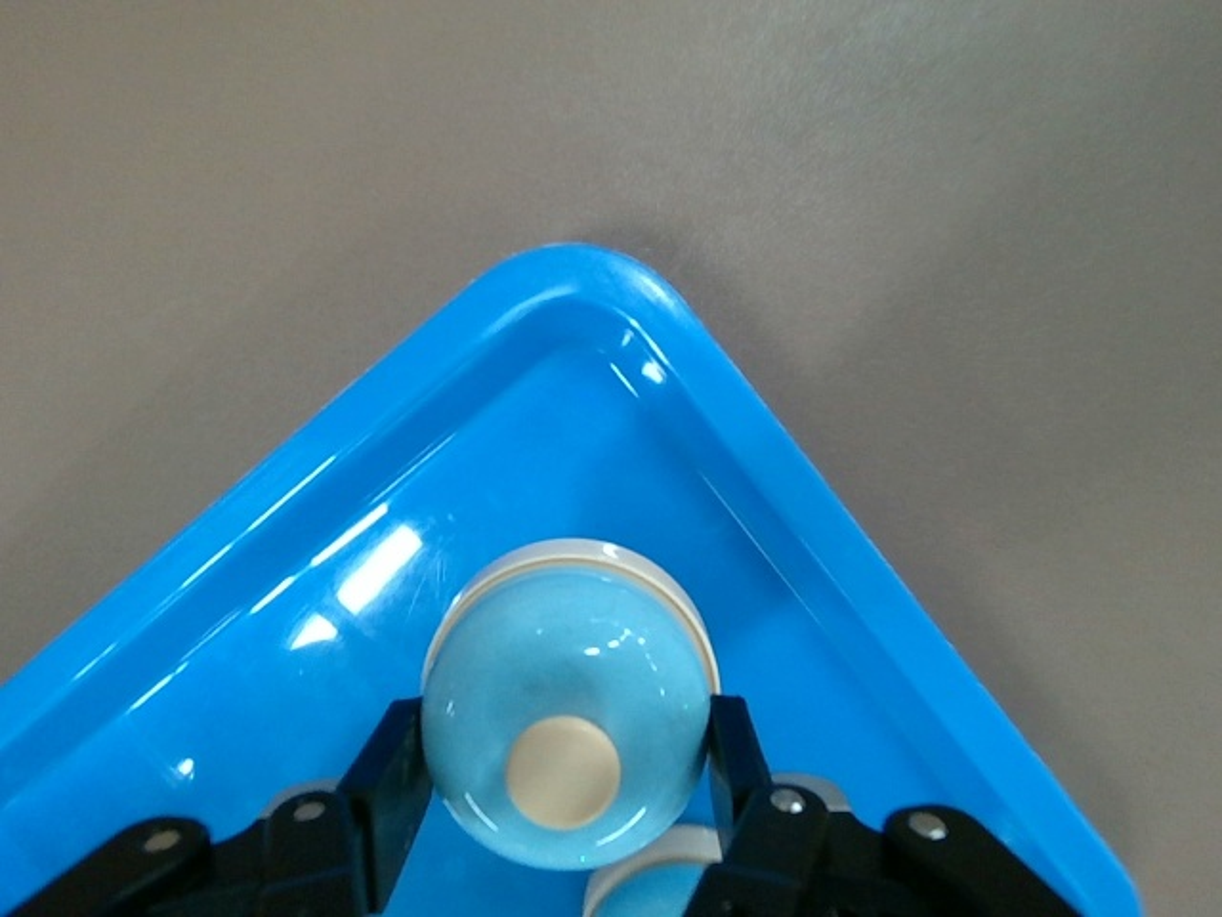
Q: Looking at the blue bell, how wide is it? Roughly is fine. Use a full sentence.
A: The blue bell is approximately 55 millimetres in width.
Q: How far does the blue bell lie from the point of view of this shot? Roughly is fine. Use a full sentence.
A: The blue bell is at a depth of 132 millimetres.
